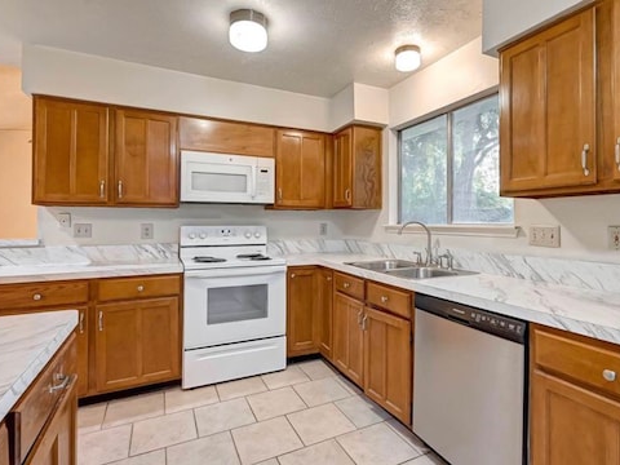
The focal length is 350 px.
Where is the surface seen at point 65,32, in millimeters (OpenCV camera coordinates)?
(-1586, -1305, 2426)

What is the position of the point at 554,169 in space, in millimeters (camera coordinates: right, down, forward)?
(1089, -278, 1486)

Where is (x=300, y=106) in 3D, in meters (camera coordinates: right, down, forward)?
(-0.08, -1.20, 3.38)

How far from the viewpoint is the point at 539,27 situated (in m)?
1.52

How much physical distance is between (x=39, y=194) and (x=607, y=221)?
3.44m

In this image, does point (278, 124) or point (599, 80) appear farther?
point (278, 124)

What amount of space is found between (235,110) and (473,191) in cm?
209

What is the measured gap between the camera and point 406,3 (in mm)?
1919

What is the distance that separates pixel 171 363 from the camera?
8.60 feet

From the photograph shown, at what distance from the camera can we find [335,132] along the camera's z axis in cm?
345

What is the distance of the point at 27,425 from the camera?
2.71ft

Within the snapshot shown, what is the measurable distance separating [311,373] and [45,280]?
1929 mm

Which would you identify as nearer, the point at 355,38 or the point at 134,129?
the point at 355,38

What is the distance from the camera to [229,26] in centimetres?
225

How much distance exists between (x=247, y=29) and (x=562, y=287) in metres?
2.21

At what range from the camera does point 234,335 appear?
109 inches

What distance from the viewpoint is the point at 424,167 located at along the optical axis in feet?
9.63

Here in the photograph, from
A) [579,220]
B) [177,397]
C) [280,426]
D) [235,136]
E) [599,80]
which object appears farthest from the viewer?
[235,136]

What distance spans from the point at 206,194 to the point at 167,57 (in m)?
1.05

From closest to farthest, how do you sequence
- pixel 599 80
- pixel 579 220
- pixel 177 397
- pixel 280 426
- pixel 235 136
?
pixel 599 80 < pixel 579 220 < pixel 280 426 < pixel 177 397 < pixel 235 136

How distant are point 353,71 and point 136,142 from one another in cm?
181

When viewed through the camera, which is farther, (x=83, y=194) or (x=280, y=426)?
(x=83, y=194)

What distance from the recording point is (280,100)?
331 centimetres
